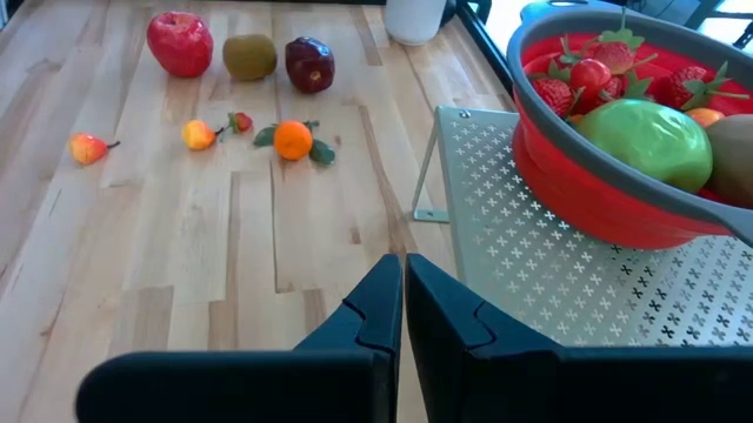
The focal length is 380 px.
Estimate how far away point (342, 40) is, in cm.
62.2
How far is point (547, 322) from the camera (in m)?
0.210
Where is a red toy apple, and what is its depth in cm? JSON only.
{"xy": [179, 37], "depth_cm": 47.5}
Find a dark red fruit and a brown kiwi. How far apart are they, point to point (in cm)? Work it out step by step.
Dark red fruit: pixel (310, 59), depth ≈ 48.6 cm
Brown kiwi: pixel (250, 54), depth ≈ 48.8 cm
Offset in the image plane ≈ 7.8 cm
Depth offset = 48.8 - 48.6 = 0.2 cm
Straight-line distance = sqrt(offset in the image plane^2 + depth offset^2) = sqrt(7.8^2 + 0.2^2) = 7.8 cm
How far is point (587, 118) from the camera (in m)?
0.228
